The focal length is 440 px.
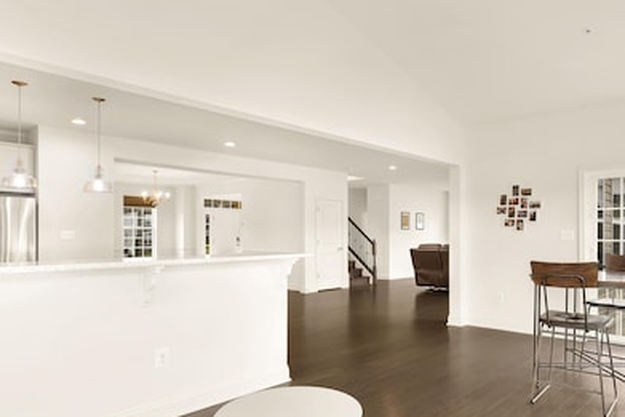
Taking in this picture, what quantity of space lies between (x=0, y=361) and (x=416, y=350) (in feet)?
10.8

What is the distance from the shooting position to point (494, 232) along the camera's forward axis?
528 cm

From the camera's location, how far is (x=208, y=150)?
22.4 feet

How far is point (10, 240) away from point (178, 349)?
3181 millimetres

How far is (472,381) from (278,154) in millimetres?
4608

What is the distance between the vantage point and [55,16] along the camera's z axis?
2713 millimetres

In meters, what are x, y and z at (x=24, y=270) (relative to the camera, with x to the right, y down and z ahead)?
(-1.45, 0.33, 2.55)

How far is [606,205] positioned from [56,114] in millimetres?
5865

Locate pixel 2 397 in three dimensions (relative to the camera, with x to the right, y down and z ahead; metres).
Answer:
(-1.59, 1.00, 2.56)

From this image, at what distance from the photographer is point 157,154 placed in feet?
21.0

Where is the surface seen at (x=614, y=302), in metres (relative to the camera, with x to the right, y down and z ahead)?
(2.83, 0.88, 3.72)

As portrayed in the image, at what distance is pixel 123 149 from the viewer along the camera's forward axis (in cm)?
616

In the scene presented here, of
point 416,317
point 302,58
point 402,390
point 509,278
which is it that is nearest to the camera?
point 402,390

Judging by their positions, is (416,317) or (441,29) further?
(416,317)

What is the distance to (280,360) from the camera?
3.72 m

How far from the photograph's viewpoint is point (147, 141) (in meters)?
6.30

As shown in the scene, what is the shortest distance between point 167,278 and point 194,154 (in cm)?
384

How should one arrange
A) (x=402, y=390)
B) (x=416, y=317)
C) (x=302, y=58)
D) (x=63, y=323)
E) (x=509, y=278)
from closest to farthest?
(x=63, y=323)
(x=402, y=390)
(x=302, y=58)
(x=509, y=278)
(x=416, y=317)

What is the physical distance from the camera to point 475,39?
3.97 meters

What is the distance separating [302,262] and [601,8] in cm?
660

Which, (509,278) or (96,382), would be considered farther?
(509,278)

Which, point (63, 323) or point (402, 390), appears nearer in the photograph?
point (63, 323)

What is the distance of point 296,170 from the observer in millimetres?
8346
